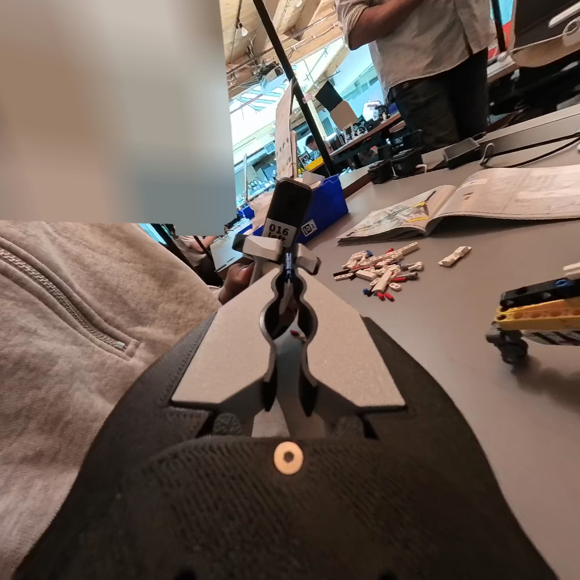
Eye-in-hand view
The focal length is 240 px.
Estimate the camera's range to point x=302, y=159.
From where the picture was taken, point x=302, y=159 is about 428.4 centimetres away.
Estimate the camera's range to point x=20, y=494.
From where the picture was taken, point x=20, y=494 is about 8.9 centimetres away.
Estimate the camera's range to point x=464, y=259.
From where the picture was taken, point x=464, y=259 is about 27.0 centimetres away.
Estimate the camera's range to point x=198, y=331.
From where the picture was taken, point x=198, y=331 is about 8.7 centimetres away.
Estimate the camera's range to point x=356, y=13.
From where the picture was taken, point x=356, y=13 is about 94.7 centimetres away.
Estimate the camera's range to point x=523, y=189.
From where the picture was taken, point x=523, y=189 is about 29.8 centimetres away.
